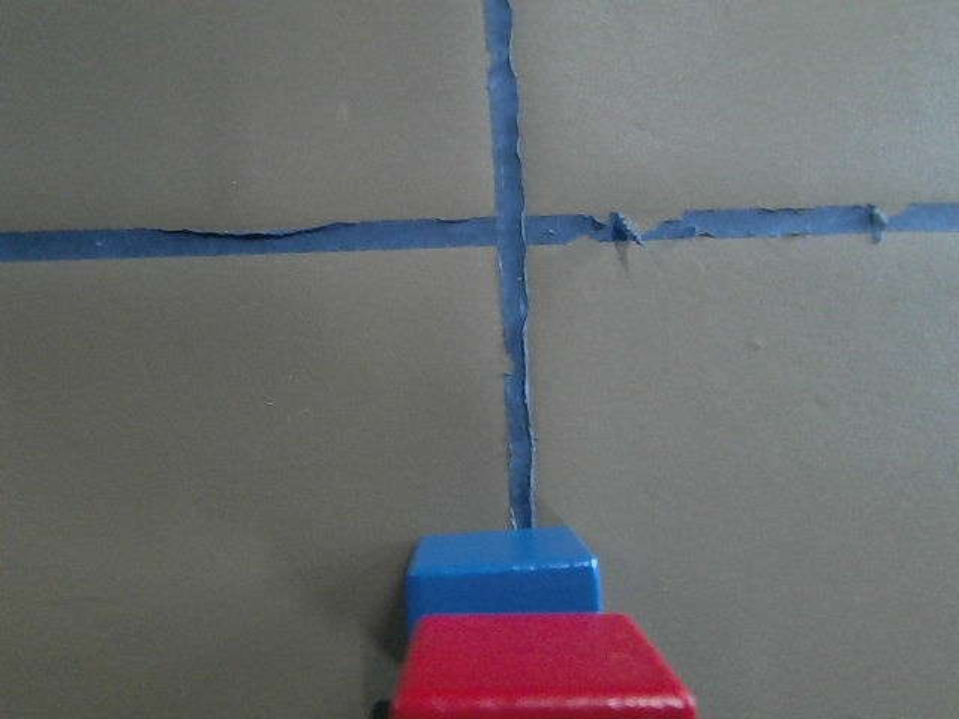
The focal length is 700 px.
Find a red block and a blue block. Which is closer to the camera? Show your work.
Red block: pixel (474, 665), depth ≈ 13.8 cm
Blue block: pixel (511, 569), depth ≈ 17.8 cm
Compare the depths: 13.8 < 17.8
Closer to the camera: red block
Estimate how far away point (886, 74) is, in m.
0.244
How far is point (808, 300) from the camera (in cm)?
23.7
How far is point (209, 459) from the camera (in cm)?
22.6
